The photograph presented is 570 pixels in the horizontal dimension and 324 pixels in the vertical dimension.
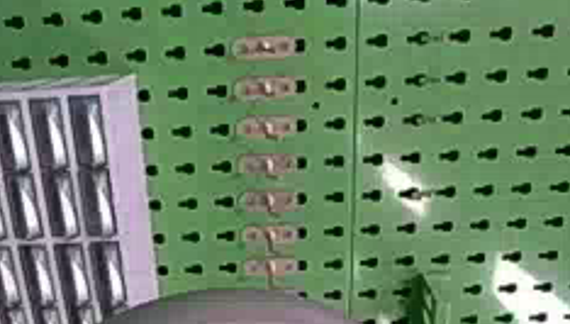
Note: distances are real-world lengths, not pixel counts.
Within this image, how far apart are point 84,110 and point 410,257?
49.7cm

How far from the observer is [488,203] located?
744 mm

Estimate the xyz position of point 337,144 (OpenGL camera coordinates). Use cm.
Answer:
(6.5, 2.1, -70.6)

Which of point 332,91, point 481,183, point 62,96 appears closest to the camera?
point 62,96

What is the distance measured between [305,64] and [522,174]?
322mm

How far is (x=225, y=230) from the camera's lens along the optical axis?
721 millimetres

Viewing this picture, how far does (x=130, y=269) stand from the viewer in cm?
57.2

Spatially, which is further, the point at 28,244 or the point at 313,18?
the point at 313,18

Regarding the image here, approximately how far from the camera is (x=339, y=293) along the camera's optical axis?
77.1 cm

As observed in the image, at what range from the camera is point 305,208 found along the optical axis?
2.377ft

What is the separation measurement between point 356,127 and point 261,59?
15.0 centimetres

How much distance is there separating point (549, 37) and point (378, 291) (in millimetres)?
385

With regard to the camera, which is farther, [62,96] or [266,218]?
[266,218]

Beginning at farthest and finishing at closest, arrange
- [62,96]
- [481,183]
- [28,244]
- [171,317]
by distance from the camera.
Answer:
[481,183] > [28,244] > [62,96] > [171,317]

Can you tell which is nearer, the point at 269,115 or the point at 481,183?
the point at 269,115

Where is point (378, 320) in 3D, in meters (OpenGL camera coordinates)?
(0.136, -0.233, -0.777)

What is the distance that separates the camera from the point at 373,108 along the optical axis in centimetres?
69.8

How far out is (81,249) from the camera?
556mm

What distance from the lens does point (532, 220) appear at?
0.755 m

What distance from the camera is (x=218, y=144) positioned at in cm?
69.3

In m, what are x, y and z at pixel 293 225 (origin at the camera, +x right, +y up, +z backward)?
(0.010, -0.088, -0.729)

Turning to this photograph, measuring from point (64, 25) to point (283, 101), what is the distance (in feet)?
0.948

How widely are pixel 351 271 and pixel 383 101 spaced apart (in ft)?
0.787
